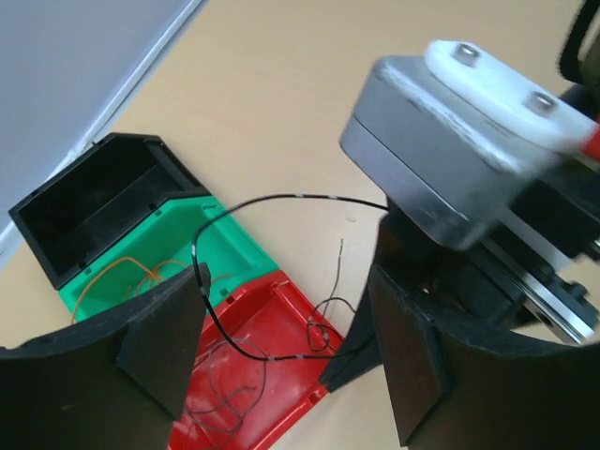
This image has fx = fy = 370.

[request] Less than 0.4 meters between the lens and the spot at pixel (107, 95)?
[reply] No.
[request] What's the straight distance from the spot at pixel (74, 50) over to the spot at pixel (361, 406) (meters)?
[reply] 0.540 meters.
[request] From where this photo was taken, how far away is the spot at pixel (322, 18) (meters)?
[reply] 0.546 meters.
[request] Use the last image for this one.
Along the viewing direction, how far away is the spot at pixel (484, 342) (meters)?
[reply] 0.071 meters.
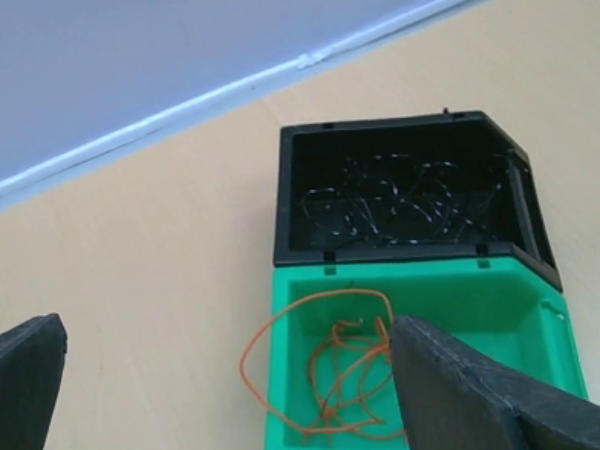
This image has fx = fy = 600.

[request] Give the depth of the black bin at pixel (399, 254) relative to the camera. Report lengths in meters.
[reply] 0.359 meters.
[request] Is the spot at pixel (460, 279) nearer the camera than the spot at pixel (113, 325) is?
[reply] Yes.
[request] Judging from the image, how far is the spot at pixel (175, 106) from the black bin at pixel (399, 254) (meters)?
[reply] 0.310 meters.
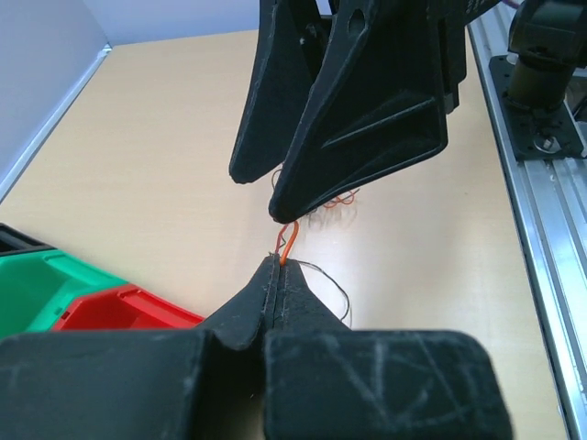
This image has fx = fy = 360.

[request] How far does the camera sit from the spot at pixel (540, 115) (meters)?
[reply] 0.436 meters.
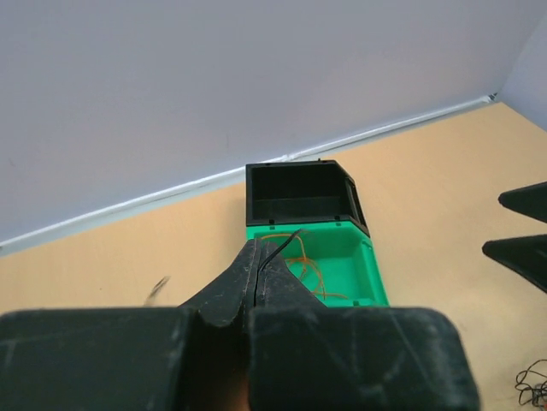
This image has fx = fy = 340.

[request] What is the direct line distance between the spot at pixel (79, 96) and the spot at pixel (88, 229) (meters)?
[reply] 0.218 meters.
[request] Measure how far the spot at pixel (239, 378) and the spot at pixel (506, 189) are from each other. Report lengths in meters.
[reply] 0.675 meters.
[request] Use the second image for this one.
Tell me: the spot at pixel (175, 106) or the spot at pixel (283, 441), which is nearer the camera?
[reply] The spot at pixel (283, 441).
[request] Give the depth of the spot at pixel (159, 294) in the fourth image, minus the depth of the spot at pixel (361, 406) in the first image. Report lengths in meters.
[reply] 0.098 meters.
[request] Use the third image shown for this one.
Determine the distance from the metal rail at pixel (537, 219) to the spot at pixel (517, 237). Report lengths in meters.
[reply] 0.032 meters.
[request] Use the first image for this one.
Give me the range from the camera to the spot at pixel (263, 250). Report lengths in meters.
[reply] 0.394 meters.
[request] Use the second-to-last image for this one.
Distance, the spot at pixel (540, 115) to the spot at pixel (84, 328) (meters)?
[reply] 0.558 meters.
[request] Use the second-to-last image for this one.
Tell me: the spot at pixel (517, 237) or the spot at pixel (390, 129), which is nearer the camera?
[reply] The spot at pixel (390, 129).
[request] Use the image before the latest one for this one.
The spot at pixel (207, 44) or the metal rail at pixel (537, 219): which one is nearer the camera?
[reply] The metal rail at pixel (537, 219).
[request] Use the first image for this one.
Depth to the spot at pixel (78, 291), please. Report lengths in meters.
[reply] 0.354 meters.
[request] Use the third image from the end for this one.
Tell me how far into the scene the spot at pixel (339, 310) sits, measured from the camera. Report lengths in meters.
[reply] 0.379 meters.
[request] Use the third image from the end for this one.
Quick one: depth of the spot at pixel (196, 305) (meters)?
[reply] 0.441 meters.
